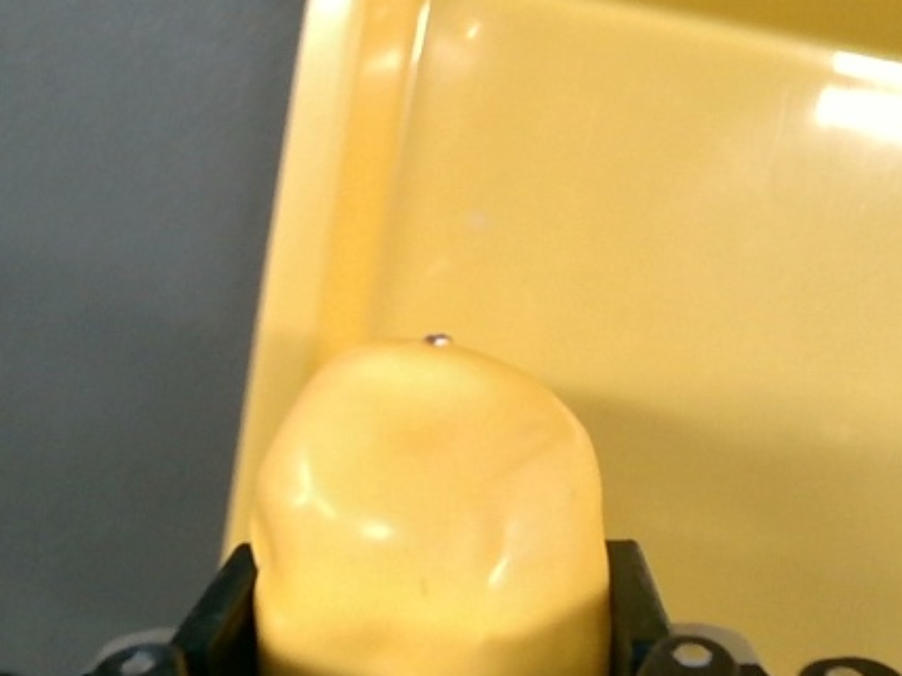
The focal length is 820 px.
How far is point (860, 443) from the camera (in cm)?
23.9
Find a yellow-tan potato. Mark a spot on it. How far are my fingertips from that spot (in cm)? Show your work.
Where the fingertips would meet: pixel (440, 614), depth ≈ 16.4 cm
Yellow-tan potato: pixel (422, 500), depth ≈ 13.0 cm
Forward = object depth - fingertip depth = 13.0 - 16.4 = -3.4 cm
Right of the fingertips ≈ -0.1 cm
Down from the fingertips ≈ -3.1 cm
Total distance = √(forward² + right² + down²) = √((-3.4)² + (-0.1)² + (-3.1)²) = 4.6 cm
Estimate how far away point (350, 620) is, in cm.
12.7
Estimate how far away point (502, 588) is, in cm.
12.6
